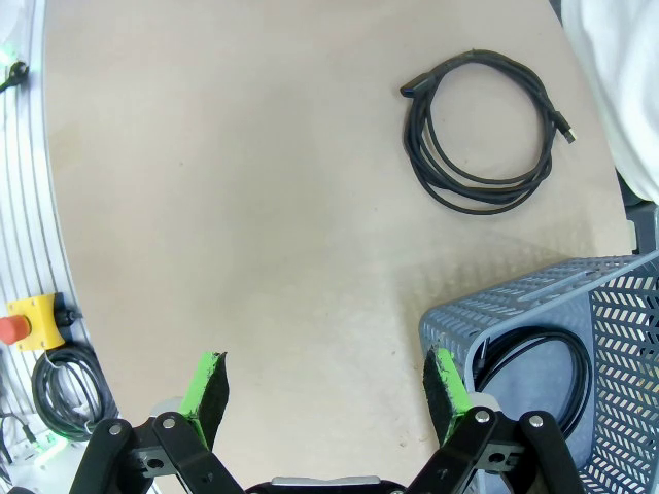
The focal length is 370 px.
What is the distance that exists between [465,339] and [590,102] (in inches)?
13.47

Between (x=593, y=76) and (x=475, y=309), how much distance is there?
32.0cm

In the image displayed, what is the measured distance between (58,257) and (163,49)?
33.4cm

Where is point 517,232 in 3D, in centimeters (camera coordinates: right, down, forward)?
(18.3, -2.3, 33.1)

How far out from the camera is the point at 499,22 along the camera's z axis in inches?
12.73

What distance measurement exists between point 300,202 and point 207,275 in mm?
102

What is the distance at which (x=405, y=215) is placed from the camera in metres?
0.322

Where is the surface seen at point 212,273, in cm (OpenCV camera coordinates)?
(-10.1, 1.6, 31.3)

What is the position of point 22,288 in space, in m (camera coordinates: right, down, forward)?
(-0.471, 0.051, 0.431)

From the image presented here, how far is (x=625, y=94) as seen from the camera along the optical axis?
284 mm

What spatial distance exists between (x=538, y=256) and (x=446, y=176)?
5.07 inches

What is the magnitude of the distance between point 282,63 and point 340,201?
0.141 m

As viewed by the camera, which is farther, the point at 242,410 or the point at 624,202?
the point at 624,202

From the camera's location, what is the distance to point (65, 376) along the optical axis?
17.01 inches

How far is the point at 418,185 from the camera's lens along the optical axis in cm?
32.3

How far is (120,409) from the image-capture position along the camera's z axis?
12.20 inches

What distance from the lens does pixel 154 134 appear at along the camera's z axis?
304 millimetres

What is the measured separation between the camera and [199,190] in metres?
0.309

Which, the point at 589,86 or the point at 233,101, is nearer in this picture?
the point at 233,101

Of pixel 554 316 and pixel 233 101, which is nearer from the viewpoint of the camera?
pixel 233 101

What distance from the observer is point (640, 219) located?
0.340 metres
